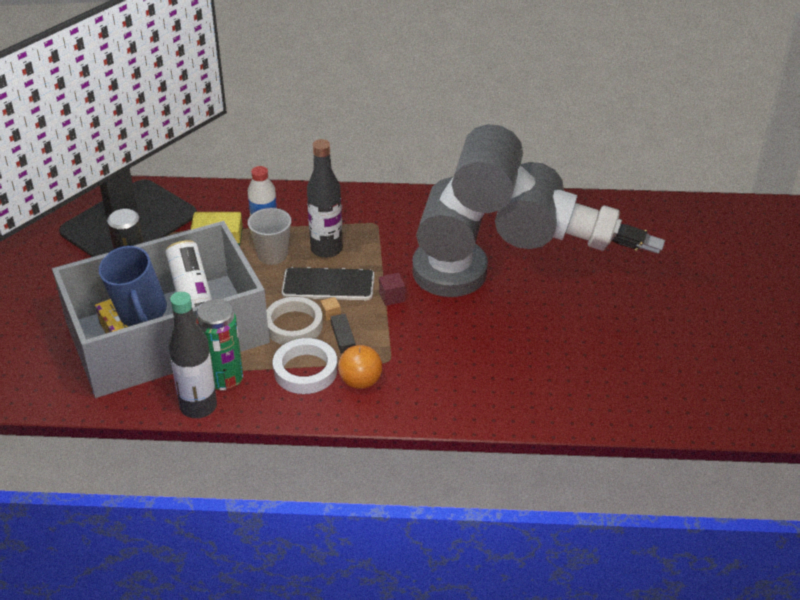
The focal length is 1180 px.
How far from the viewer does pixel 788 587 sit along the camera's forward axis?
1629 millimetres

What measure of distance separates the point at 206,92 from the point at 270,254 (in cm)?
35.4

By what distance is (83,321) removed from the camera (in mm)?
2036

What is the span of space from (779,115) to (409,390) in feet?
6.286

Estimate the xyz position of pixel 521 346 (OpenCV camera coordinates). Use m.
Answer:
(0.206, 0.079, 1.998)

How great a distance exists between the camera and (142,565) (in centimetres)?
166.4

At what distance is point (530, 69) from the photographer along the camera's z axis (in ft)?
13.925

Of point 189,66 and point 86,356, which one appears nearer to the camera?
point 86,356

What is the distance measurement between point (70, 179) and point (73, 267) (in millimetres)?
192

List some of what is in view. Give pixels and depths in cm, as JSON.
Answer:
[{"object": "jar", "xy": [221, 341], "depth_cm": 184.1}]

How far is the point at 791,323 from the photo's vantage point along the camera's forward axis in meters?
2.041

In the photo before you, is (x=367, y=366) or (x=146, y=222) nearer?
(x=367, y=366)

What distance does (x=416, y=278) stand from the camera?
82.92 inches

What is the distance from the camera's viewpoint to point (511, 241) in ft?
6.572

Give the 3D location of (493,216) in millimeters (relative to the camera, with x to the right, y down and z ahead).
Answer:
(179, -160, 2261)

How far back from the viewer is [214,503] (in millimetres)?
1581

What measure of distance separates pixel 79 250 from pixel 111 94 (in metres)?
0.308

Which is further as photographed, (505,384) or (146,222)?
(146,222)
